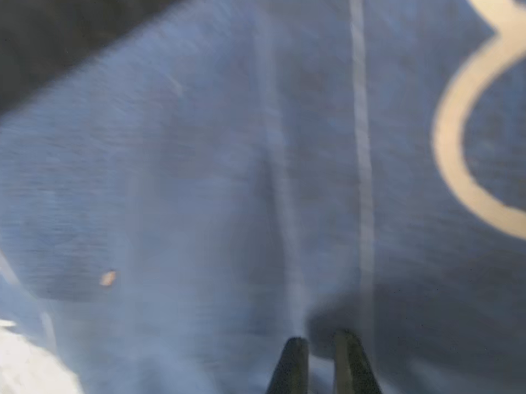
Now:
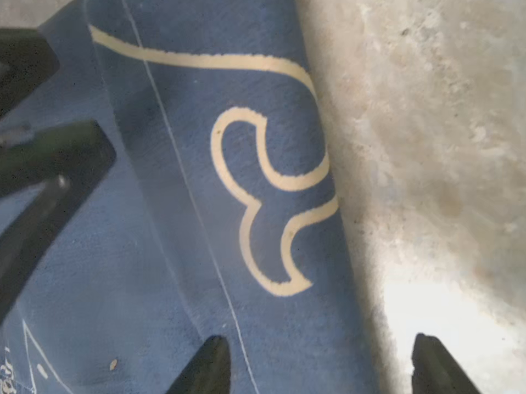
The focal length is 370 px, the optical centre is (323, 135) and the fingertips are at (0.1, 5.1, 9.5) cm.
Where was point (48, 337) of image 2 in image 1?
[3, 216]
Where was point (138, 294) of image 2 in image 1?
[168, 175]
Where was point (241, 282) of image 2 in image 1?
[407, 183]
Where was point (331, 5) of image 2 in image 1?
out of view
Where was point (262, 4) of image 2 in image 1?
out of view
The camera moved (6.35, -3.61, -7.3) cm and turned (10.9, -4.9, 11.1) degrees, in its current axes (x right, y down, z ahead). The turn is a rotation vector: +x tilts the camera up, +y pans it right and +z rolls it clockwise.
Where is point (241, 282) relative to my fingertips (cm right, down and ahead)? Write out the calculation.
Match in image 1: (407, 183)
Lens distortion: small
Corrected for the turn = (407, 183) rotated by (-10.9, 4.9, -11.1) degrees = (460, 237)
Disparity in x = 460 - 241 = 219 px
Pixels from centre = 460 - 323 = 137 px
Depth = (focal length * move right - pixels from centre * move ahead) / disparity = (370 * 6.35 - 137 * (-7.3)) / 219 = (2349.5 - (-1000.1)) / 219 = 3349.6 / 219 = 15.3 cm
Right of the camera: about -3.4 cm
Down from the camera: about 5.7 cm
From the fingertips = (right, down, depth) - fingertips = (-3.4, 5.7, 15.3) - (0.1, 5.1, 9.5) = (-3.5, 0.6, 5.8) cm
Is that point where the fingertips would close? no
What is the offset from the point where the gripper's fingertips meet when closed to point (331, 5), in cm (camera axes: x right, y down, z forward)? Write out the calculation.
Match in image 1: out of view, so can't triangulate
Depth by eye: about 12.6 cm
Right of the camera: about 0.3 cm
Down from the camera: about -4.1 cm
From the fingertips = (right, down, depth) - fingertips = (0.3, -4.1, 12.6) - (0.1, 5.1, 9.5) = (0.2, -9.2, 3.1) cm
Is that point where the fingertips would close? no
